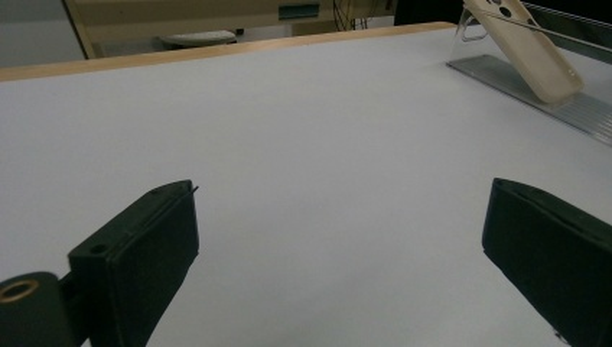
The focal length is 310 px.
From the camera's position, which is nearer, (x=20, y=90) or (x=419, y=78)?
(x=20, y=90)

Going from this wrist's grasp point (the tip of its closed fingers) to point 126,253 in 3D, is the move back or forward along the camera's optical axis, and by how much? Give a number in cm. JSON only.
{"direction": "back", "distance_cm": 5.3}

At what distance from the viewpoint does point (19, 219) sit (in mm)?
185

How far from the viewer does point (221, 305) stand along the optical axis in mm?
154

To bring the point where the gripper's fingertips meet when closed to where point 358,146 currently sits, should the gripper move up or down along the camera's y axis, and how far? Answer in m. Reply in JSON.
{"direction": "up", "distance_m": 0.030}

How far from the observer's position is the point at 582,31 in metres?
0.347

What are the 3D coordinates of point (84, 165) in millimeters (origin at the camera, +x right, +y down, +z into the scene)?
(-160, -6, 224)

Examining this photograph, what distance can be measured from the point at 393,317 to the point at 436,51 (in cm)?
41.7

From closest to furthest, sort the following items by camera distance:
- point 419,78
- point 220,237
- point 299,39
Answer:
point 220,237 → point 419,78 → point 299,39

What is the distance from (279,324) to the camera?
148 millimetres

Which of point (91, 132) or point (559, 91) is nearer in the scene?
point (91, 132)

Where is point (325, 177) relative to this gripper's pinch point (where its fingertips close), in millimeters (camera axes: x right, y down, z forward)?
(4, -5, 117)

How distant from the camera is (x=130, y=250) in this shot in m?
0.061

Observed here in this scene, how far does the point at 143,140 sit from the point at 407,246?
213 mm

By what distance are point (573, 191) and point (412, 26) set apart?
0.490m

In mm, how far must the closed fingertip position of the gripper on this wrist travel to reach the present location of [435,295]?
96

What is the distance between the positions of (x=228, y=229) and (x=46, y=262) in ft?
0.312

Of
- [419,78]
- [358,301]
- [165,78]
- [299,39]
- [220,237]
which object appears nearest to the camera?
[358,301]

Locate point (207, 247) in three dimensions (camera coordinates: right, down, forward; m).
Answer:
(-0.057, 0.042, 0.179)

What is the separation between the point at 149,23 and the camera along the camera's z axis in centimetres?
122.6

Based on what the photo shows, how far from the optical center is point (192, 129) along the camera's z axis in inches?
10.53

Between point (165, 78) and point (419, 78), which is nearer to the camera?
point (165, 78)

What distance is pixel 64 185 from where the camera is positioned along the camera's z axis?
0.207m

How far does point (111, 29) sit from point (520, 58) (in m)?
1.354

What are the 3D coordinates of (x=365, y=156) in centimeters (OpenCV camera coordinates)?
(4.8, -1.3, 25.3)

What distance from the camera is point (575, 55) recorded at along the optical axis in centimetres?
36.2

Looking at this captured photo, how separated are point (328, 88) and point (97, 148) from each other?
0.222m
